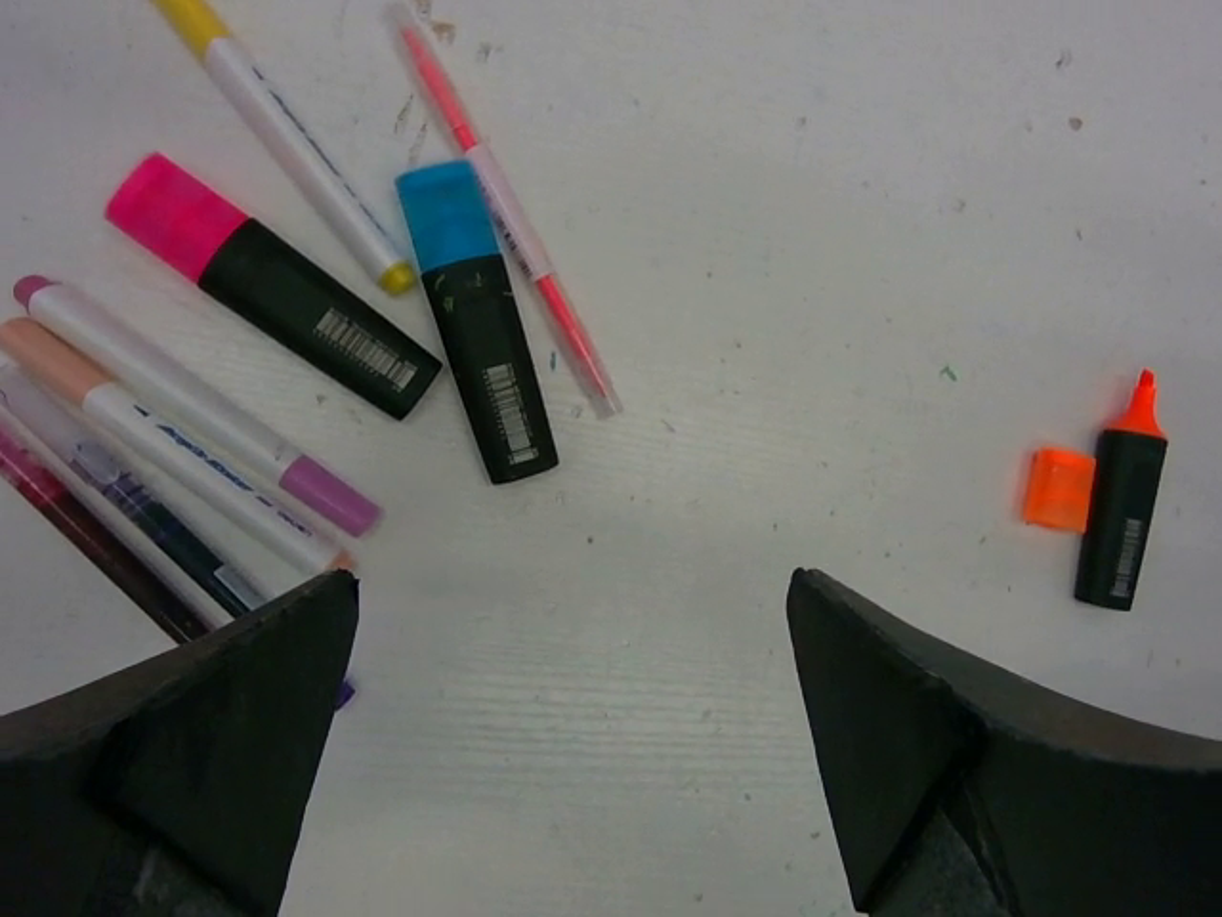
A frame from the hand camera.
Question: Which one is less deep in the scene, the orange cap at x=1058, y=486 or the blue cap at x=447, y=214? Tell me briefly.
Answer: The blue cap, by the look of it.

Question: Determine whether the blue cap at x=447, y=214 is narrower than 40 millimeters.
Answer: Yes

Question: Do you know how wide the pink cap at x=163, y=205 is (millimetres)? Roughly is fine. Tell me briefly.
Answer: About 31 millimeters, judging by the image.

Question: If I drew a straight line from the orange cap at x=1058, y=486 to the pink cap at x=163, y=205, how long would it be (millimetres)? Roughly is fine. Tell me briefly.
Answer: About 332 millimeters.

